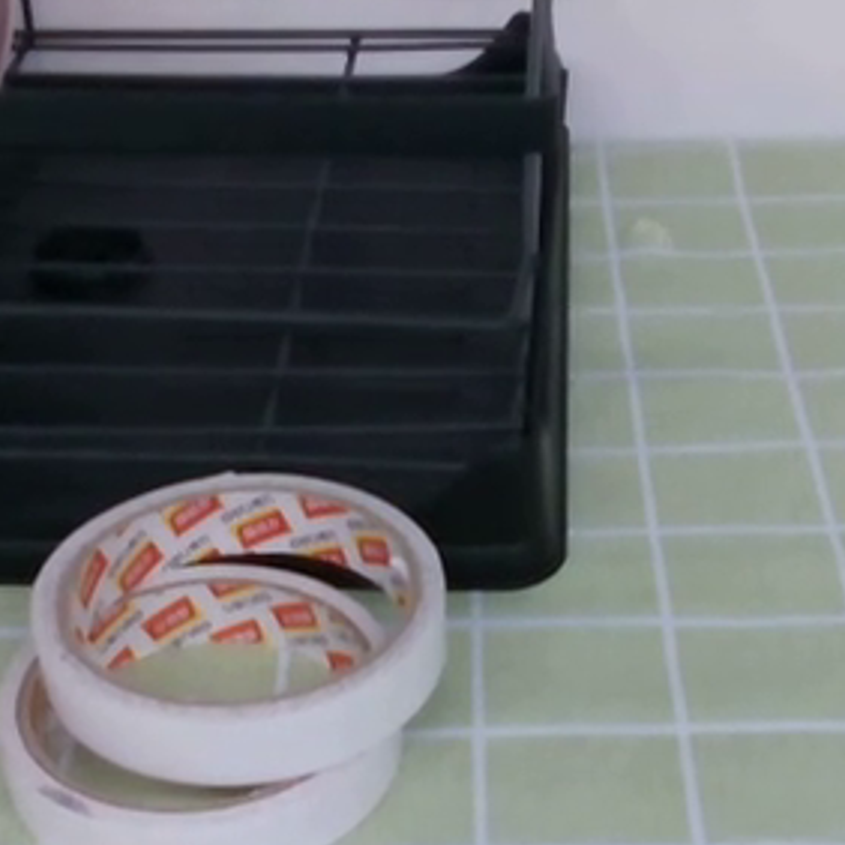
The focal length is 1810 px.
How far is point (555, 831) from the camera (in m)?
0.41
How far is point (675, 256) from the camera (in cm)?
61.3
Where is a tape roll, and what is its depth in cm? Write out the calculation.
Location: (91, 615)
Opposite edges: (31, 629), (444, 629)
Apparent span = 444 − 31 = 413 px
Real span ≈ 9.2 cm
Distance = focal length × real span ÷ apparent span = 1810 × 9.2 ÷ 413 = 40.3 cm
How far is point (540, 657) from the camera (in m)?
0.46
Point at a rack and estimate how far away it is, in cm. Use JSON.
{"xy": [178, 268], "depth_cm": 56.2}
